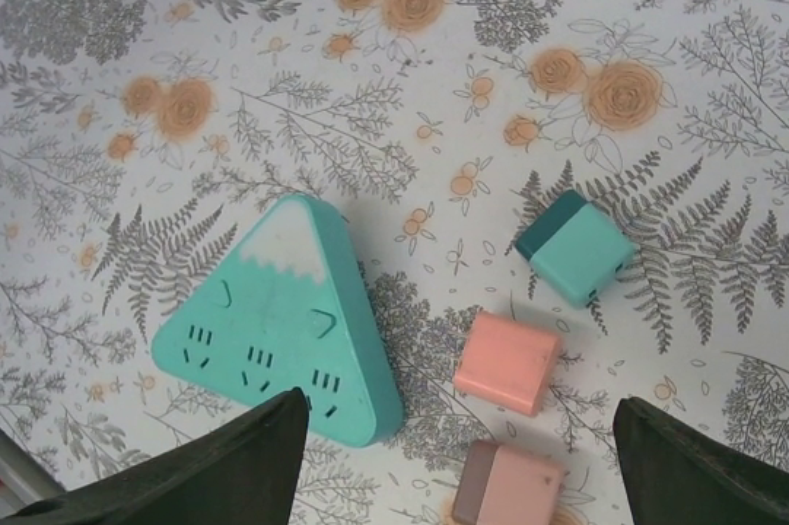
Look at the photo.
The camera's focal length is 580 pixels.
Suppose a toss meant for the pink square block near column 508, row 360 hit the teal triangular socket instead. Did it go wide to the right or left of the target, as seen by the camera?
left

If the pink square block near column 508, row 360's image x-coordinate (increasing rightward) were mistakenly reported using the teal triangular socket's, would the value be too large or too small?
too small

